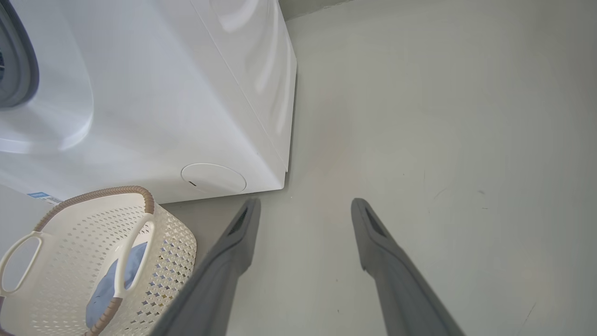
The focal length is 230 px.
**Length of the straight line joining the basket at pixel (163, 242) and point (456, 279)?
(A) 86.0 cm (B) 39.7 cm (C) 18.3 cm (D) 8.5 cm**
B

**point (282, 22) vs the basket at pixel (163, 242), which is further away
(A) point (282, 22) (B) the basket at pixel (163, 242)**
A

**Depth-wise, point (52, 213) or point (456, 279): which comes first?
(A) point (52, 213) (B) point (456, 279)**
B

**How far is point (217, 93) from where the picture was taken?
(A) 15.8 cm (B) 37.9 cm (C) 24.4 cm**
C

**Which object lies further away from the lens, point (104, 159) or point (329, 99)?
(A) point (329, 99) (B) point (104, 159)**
A

